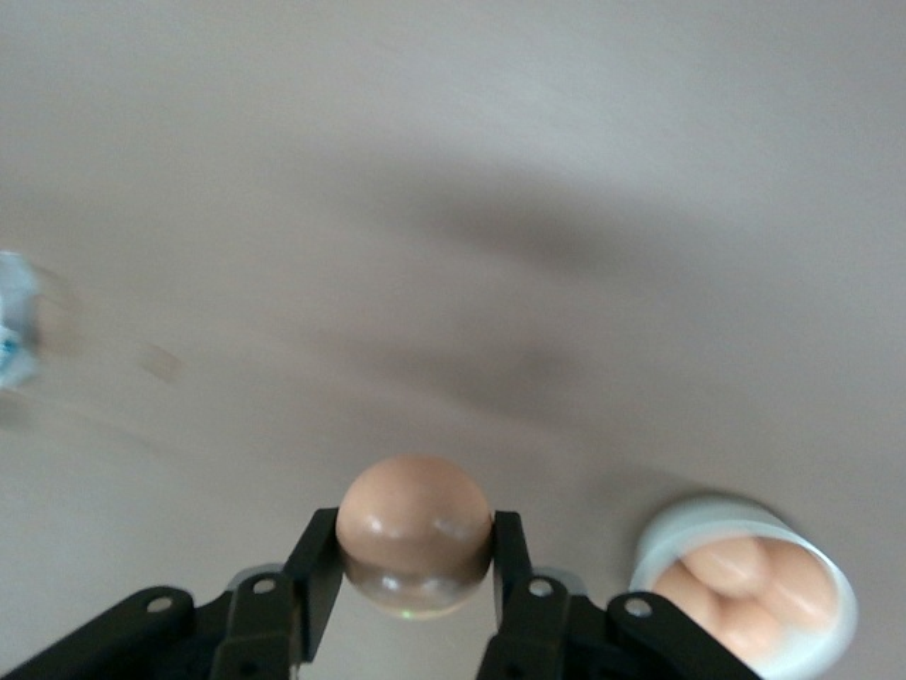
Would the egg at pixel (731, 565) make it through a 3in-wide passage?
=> yes
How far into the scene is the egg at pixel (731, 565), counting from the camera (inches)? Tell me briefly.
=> Estimated at 12.2in.
